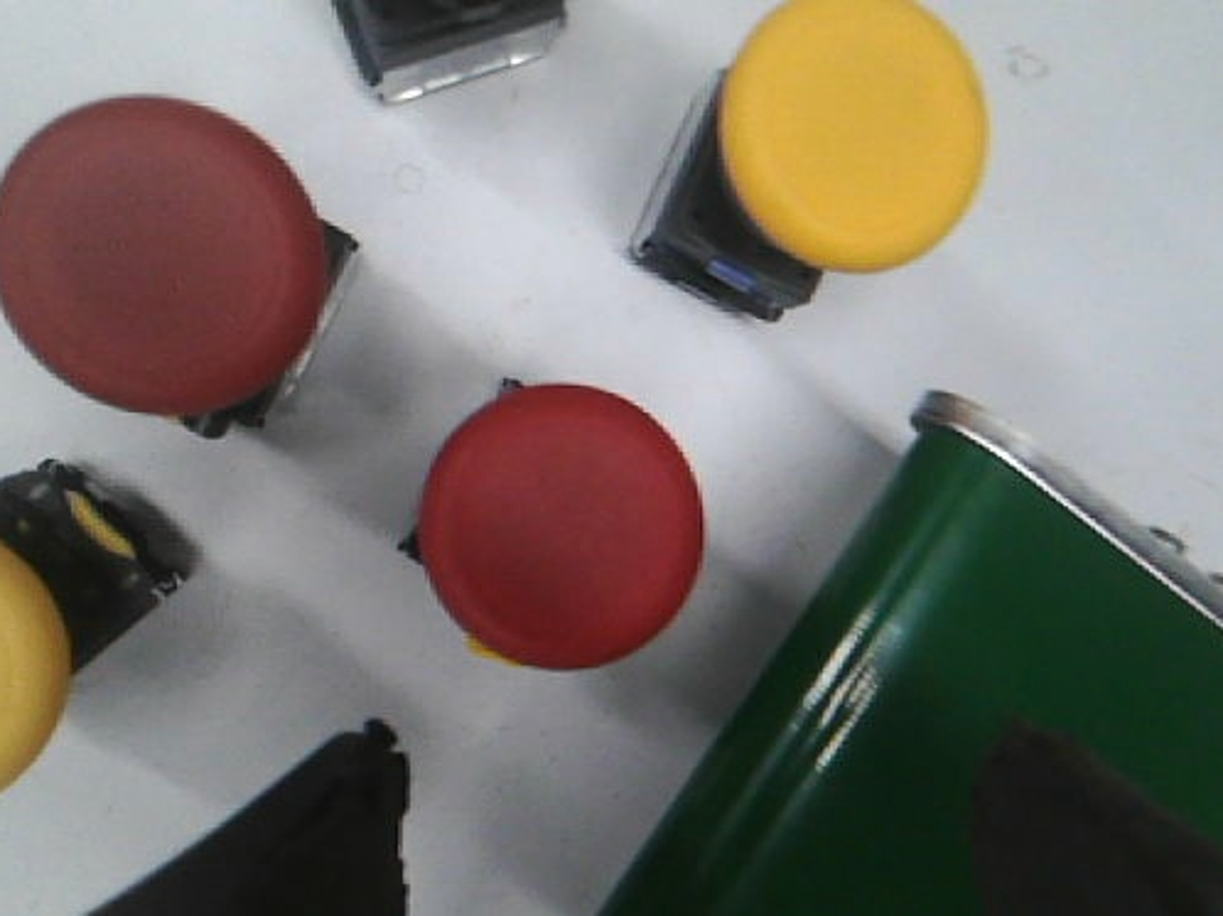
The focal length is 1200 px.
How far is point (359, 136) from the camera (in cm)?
22.1
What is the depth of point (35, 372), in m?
0.212
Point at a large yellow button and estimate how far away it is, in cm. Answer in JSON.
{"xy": [853, 109], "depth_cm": 16.5}
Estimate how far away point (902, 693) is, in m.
0.181
